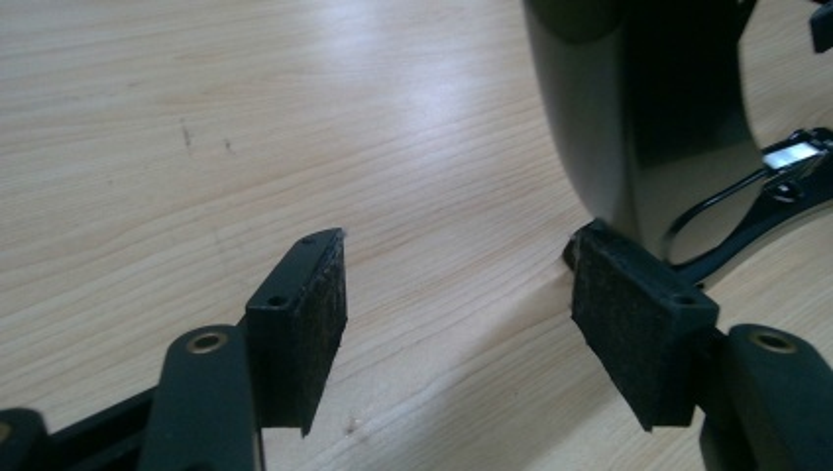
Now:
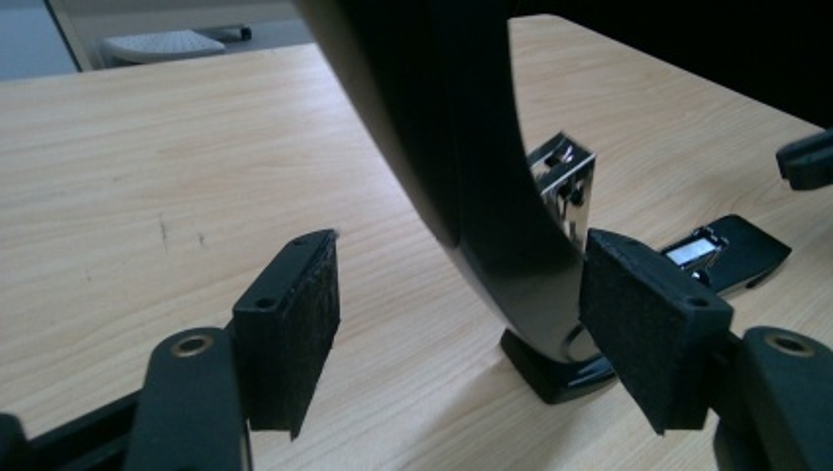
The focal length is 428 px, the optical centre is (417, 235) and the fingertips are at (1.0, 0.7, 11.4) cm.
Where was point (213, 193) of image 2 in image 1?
[237, 100]
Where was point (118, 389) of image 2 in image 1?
[149, 292]
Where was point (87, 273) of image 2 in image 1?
[108, 177]
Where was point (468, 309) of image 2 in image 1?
[524, 220]
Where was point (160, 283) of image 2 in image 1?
[186, 188]
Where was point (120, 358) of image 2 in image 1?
[149, 261]
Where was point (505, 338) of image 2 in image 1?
[570, 249]
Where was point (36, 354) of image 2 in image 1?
[59, 256]
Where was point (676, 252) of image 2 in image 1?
[775, 154]
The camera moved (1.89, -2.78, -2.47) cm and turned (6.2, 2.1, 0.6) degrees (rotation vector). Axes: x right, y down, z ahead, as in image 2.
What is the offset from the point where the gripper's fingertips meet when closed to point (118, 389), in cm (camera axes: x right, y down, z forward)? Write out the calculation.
In image 1: (149, 292)
Lens distortion: small
Without the rotation = (149, 292) rotated by (-6.2, -2.1, -0.6) degrees = (121, 345)
Shift in y = 345 - 389 = -44 px
Pixels from centre = 345 - 235 = 110 px
Depth = (focal length · move down - pixels from centre · move ahead) / shift = (428 · (-2.78) - 110 · (-2.47)) / (-44) = (-1189.84 - (-271.7)) / (-44) = -918.14 / (-44) = 20.9 cm
Right of the camera ≈ -14.8 cm
Down from the camera ≈ 7.7 cm
Offset = (right, down, depth) - fingertips = (-14.8, 7.7, 20.9) - (1.0, 0.7, 11.4) = (-15.8, 7.0, 9.5) cm
Between the fingers? no
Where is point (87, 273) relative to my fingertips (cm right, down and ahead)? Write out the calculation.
In image 1: (108, 177)
Lens distortion: small
Without the rotation = (108, 177) rotated by (-6.2, -2.1, -0.6) degrees = (86, 226)
Shift in y = 226 - 273 = -47 px
Pixels from centre = 226 - 235 = -9 px
Depth = (focal length · move down - pixels from centre · move ahead) / shift = (428 · (-2.78) - (-9) · (-2.47)) / (-47) = (-1189.84 - 22.23) / (-47) = -1212.07 / (-47) = 25.8 cm
Right of the camera ≈ -20.2 cm
Down from the camera ≈ 2.4 cm
Offset = (right, down, depth) - fingertips = (-20.2, 2.4, 25.8) - (1.0, 0.7, 11.4) = (-21.2, 1.7, 14.4) cm
Between the fingers? no
